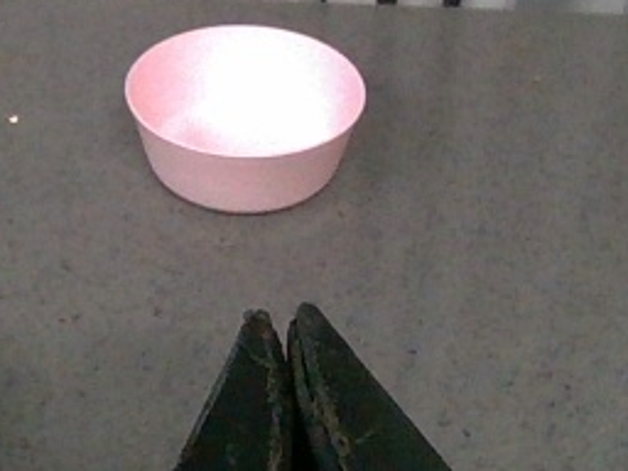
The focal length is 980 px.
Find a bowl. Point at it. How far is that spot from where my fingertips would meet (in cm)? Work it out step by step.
Where the fingertips would meet: at (278, 334), depth ≈ 10.0 cm
Bowl: at (246, 109), depth ≈ 54.0 cm
Forward = object depth − fingertip depth = 54.0 − 10.0 = 44.0 cm
Right of the fingertips ≈ 1.7 cm
Down from the fingertips ≈ -2.6 cm
Distance = √(forward² + right² + down²) = √(44.0² + 1.7² + (-2.6)²) = 44.1 cm
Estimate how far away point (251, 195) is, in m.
0.463
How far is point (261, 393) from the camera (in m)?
0.083
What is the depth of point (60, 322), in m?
0.418
